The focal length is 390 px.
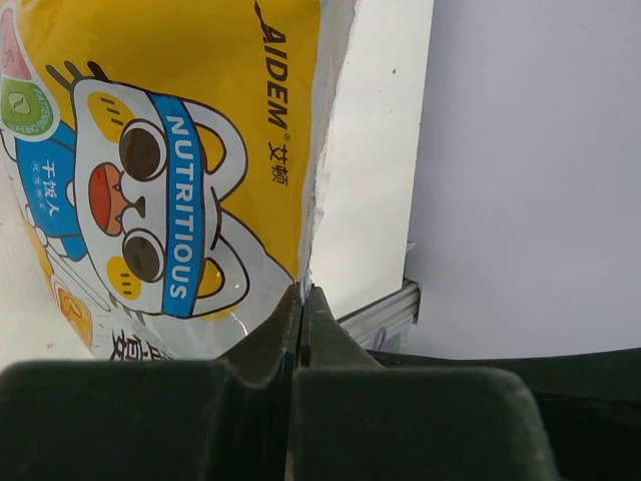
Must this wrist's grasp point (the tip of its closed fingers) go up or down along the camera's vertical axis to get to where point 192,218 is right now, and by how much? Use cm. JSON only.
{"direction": "up", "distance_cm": 3.1}

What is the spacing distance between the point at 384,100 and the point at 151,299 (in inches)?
18.23

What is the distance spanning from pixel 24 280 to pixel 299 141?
0.979 feet

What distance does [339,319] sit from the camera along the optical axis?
63.2 centimetres

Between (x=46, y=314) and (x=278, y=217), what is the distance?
0.949 ft

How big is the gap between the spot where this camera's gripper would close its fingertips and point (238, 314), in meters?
0.049

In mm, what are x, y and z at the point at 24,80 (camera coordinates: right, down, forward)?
(-134, -74, 174)

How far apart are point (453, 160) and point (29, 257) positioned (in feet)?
1.933

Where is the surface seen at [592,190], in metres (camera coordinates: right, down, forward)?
(0.364, -0.074, 0.524)

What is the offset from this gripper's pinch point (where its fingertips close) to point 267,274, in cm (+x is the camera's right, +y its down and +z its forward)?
(-1.8, -0.6, 2.5)

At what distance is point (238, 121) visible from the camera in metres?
0.153

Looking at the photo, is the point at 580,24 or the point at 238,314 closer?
the point at 238,314

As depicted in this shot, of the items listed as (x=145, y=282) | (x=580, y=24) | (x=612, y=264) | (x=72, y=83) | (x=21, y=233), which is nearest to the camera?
(x=72, y=83)

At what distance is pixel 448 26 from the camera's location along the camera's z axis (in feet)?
1.967

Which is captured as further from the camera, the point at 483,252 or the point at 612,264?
the point at 483,252

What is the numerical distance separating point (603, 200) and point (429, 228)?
0.900ft

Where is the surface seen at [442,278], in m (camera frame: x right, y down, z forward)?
(0.222, 0.061, 0.731)

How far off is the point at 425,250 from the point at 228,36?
2.129ft

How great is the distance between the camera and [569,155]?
0.533 metres

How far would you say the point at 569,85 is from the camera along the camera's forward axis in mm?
512

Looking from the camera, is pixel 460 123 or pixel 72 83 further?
pixel 460 123

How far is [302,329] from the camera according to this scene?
0.101 m

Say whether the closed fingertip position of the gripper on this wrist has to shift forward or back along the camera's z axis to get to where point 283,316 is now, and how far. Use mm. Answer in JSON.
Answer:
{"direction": "back", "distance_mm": 39}

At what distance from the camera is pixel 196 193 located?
17.0 centimetres

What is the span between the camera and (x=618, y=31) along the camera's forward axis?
465 millimetres

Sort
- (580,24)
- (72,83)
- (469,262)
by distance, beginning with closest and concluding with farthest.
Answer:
(72,83) → (580,24) → (469,262)

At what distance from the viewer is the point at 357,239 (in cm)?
60.8
